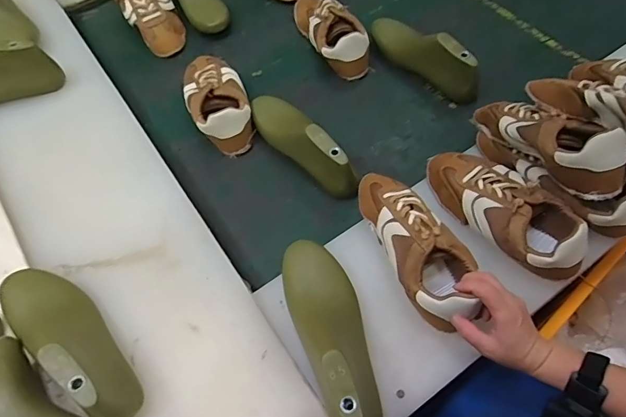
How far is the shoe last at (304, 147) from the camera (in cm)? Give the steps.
Edges: (252, 101), (357, 187)
Physical span across the line of sight ≈ 22.1 cm
Apparent span = √((357 - 252)² + (187 - 101)²) = 136 px
Focal length ≈ 420 px
Distance from the camera = focal length · physical span / apparent span = 420 · 22.1 / 136 = 68.2 cm
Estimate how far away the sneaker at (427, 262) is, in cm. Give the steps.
Edges: (367, 173), (454, 330)
Physical span across the line of sight ≈ 23.0 cm
Apparent span = √((454 - 367)² + (330 - 173)²) = 179 px
Distance from the camera = focal length · physical span / apparent span = 420 · 23.0 / 179 = 54.0 cm
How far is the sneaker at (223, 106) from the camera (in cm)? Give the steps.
Edges: (197, 57), (243, 153)
Physical span across the line of sight ≈ 19.0 cm
Apparent span = √((243 - 197)² + (153 - 57)²) = 106 px
Distance from the camera = focal length · physical span / apparent span = 420 · 19.0 / 106 = 75.3 cm
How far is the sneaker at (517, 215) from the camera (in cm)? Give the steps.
Edges: (430, 158), (582, 265)
Physical span across the line of sight ≈ 25.4 cm
Apparent span = √((582 - 430)² + (265 - 158)²) = 186 px
Distance from the camera = focal length · physical span / apparent span = 420 · 25.4 / 186 = 57.4 cm
